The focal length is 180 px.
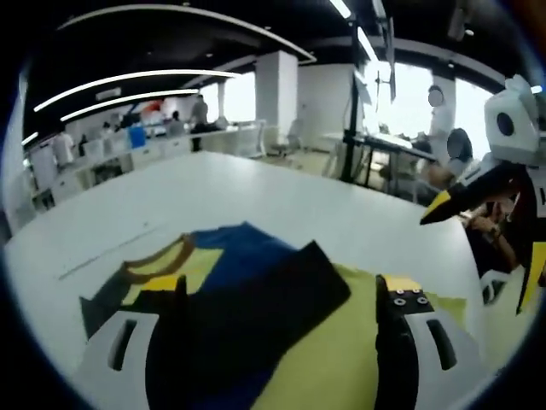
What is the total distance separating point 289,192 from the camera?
1.460 ft

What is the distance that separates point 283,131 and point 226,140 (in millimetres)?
1817

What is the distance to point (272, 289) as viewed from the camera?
18.7 centimetres

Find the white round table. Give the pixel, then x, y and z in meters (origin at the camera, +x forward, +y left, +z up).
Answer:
(256, 188), at (0.463, 0.060, 0.031)

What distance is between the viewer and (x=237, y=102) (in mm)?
4838

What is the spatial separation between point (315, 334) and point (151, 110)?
21.196ft

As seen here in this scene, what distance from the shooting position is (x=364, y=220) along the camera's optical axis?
0.33 metres

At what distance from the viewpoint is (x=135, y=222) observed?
294 millimetres

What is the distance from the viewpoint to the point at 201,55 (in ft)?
10.10

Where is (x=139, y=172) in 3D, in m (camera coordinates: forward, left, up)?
(0.623, 0.625, 0.126)

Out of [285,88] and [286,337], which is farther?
[285,88]

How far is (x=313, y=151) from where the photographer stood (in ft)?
15.30

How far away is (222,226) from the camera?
0.30 metres

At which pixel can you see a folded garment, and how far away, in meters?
[256, 264], 0.224 meters

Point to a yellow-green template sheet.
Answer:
[332, 359]

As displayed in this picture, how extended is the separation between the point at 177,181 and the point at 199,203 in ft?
0.66

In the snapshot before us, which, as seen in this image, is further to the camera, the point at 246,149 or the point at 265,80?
the point at 265,80

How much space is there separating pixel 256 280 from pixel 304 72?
17.447 ft

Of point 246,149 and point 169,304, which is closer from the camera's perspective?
point 169,304

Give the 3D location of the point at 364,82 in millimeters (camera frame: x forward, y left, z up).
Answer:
(624, -382, 531)

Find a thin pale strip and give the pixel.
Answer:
[94,260]
